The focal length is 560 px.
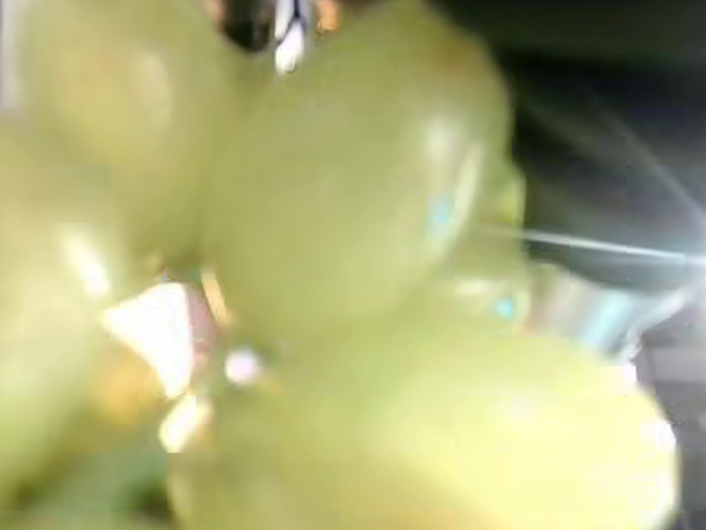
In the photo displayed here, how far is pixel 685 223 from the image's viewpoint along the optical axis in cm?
7.5

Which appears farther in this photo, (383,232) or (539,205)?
(383,232)

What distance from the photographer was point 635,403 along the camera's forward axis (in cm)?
6.6

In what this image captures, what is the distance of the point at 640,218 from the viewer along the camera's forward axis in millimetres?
74

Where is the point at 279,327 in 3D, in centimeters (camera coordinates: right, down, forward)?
(-1.7, 1.4, 12.2)

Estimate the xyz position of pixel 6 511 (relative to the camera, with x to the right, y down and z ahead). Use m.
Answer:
(-0.054, 0.038, 0.080)

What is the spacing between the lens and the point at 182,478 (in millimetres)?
116

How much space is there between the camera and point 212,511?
0.178 ft

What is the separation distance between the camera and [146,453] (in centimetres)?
11.8

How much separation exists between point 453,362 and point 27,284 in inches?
2.54

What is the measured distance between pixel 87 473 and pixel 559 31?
0.109 m

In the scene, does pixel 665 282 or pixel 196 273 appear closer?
pixel 196 273

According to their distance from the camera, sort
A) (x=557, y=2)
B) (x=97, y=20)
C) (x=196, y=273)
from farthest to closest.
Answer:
(x=97, y=20) → (x=196, y=273) → (x=557, y=2)

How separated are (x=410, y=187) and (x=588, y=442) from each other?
0.061m

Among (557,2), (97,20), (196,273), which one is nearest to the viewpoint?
(557,2)

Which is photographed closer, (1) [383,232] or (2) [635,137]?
(2) [635,137]

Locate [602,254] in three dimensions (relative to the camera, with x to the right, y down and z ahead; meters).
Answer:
(0.038, -0.001, 0.090)

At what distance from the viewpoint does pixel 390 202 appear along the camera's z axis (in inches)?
4.44

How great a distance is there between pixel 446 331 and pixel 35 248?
2.52 inches

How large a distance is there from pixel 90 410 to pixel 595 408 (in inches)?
3.79

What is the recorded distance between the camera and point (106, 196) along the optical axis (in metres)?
0.095

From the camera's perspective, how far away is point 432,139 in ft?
0.185

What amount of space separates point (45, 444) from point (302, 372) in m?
0.054
